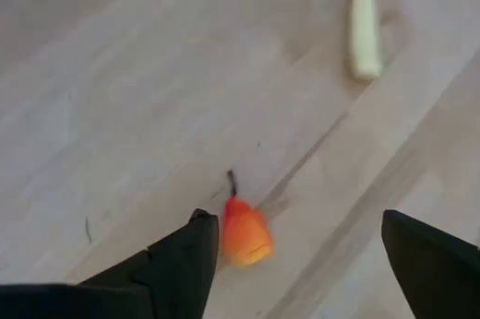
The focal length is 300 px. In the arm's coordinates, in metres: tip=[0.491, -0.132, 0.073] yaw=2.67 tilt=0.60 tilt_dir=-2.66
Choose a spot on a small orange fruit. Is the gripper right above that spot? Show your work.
Small orange fruit: pixel (245, 233)
Spot straight below the gripper: (256, 217)
Gap right in the image ≈ -0.007 m
Gap up in the image ≈ -0.008 m
Image right, in the arm's axes = (cos(yaw), sin(yaw)) = (cos(2.67), sin(2.67)) = (-0.891, 0.454)
Image up, in the arm's axes = (-sin(yaw), cos(yaw)) = (-0.454, -0.891)
Move = gap right × image right + gap up × image up = -0.007 × (-0.891, 0.454) + (-0.008) × (-0.454, -0.891) = (0.010, 0.004) m
Target = tip + move = (0.491, -0.132) + (0.010, 0.004) = (0.501, -0.128) m
Distance to move = √(0.010² + 0.004²) = 0.011 m
Lined up (within 0.02 m)? 0.011 < 0.02, so yes
